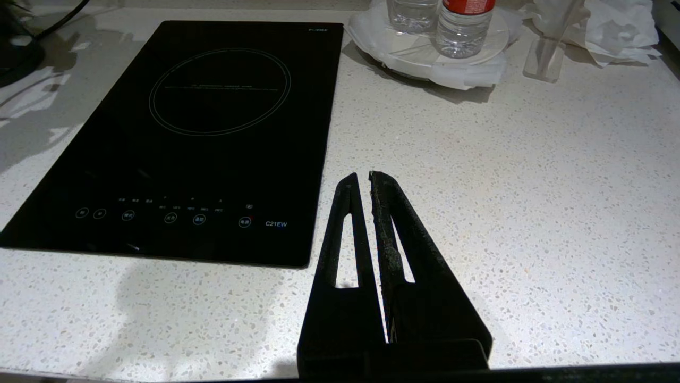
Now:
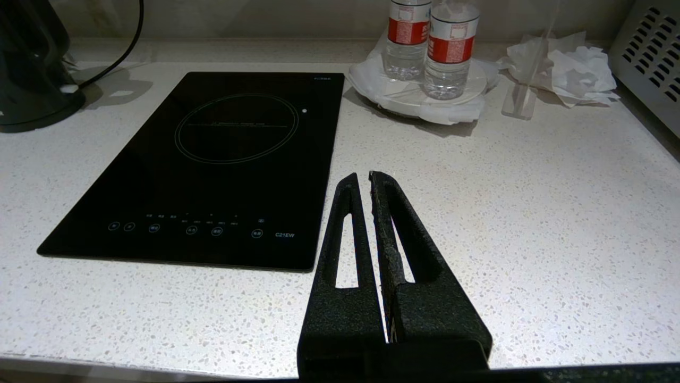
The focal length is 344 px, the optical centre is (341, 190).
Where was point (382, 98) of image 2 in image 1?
[387, 56]
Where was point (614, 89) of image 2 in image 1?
[655, 44]
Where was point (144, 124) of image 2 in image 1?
[114, 86]
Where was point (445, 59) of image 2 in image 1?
[464, 10]
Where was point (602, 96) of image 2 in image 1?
[641, 52]
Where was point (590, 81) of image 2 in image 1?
[629, 35]
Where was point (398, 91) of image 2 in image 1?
[406, 48]
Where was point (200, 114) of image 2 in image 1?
[178, 73]
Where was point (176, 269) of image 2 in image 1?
[155, 265]
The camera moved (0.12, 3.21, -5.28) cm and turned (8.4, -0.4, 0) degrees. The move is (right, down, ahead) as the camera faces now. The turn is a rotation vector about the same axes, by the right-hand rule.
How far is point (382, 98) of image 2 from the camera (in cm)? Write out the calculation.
Match in image 1: (387, 56)
Lens distortion: small
Corrected for the turn = (387, 56) rotated by (-8.4, 0.4, 0) degrees = (387, 111)
Shift in y = 111 - 98 = 13 px
Pixels from centre = 111 - 190 = -79 px
Depth = (focal length * move down - pixels from centre * move ahead) / shift = (344 * 3.21 - (-79) * (-5.28)) / 13 = (1104.24 - 417.12) / 13 = 687.12 / 13 = 52.9 cm
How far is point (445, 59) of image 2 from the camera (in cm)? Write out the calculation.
Match in image 1: (464, 10)
Lens distortion: small
Corrected for the turn = (464, 10) rotated by (-8.4, 0.4, 0) degrees = (459, 70)
Shift in x = 459 - 445 = 14 px
Pixels from centre = 459 - 341 = 118 px
Depth = (focal length * move right - pixels from centre * move ahead) / shift = (344 * 0.12 - 118 * (-5.28)) / 14 = (41.28 - (-623.04)) / 14 = 664.32 / 14 = 47.5 cm
